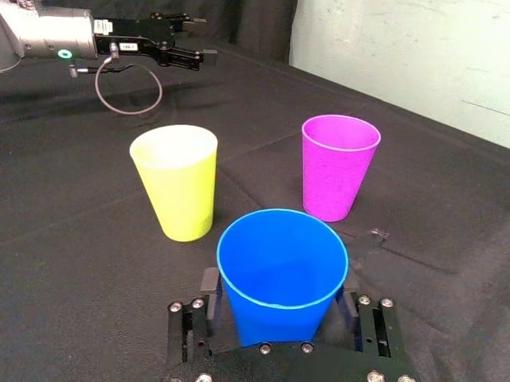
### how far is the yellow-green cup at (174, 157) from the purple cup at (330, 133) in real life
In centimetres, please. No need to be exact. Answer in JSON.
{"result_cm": 14}

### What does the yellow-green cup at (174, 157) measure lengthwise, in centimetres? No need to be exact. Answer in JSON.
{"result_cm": 10}

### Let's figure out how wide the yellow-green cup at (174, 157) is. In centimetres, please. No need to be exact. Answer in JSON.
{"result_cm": 5}

